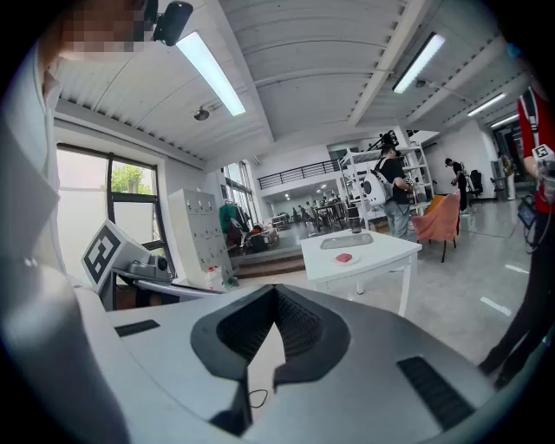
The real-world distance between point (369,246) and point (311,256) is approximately 0.35m.
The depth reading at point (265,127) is 2.10m.
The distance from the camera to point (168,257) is 1.89m.
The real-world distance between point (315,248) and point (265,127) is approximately 2.28m.
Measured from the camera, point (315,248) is 0.91m away.
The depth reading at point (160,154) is 1.76m.
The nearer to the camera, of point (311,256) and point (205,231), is point (311,256).
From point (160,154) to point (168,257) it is 1.86m.
